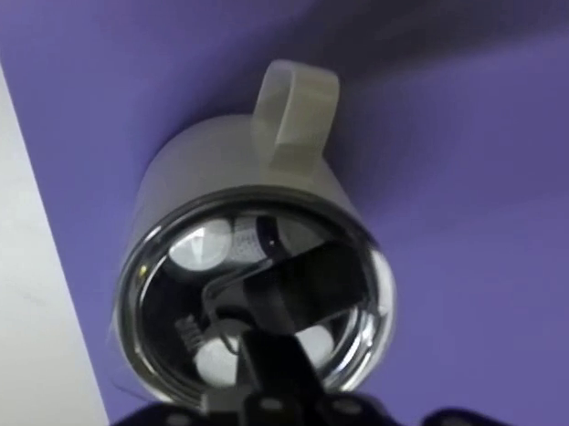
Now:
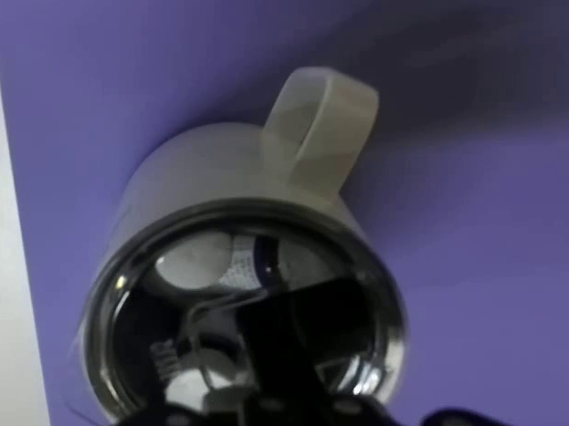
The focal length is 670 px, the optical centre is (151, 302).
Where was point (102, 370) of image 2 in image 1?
[137, 349]
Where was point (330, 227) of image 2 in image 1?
[312, 200]
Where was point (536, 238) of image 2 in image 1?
[525, 174]
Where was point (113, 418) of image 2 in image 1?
[151, 388]
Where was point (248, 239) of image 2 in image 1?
[249, 219]
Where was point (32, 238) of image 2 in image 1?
[63, 243]
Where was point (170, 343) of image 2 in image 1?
[191, 318]
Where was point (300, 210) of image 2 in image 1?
[284, 189]
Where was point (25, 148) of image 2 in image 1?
[45, 164]
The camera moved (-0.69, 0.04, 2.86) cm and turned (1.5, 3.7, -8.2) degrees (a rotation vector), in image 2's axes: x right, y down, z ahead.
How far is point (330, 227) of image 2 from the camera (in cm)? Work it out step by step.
Match in image 1: (312, 200)
Lens distortion: small
Corrected for the turn = (312, 200) rotated by (-1.5, -3.7, 8.2) degrees = (278, 240)
Shift in x = 278 - 330 = -52 px
Pixels from centre = 278 - 151 = 127 px
Depth = (focal length × move right - pixels from centre × move ahead) / shift = (670 × (-0.69) - 127 × 2.86) / (-52) = (-462.3 - 363.22) / (-52) = -825.52 / (-52) = 15.9 cm
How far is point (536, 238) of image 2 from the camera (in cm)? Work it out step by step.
Match in image 1: (525, 174)
Lens distortion: small
Corrected for the turn = (525, 174) rotated by (-1.5, -3.7, 8.2) degrees = (482, 246)
Shift in x = 482 - 536 = -54 px
Pixels from centre = 482 - 151 = 331 px
Depth = (focal length × move right - pixels from centre × move ahead) / shift = (670 × (-0.69) - 331 × 2.86) / (-54) = (-462.3 - 946.66) / (-54) = -1408.96 / (-54) = 26.1 cm
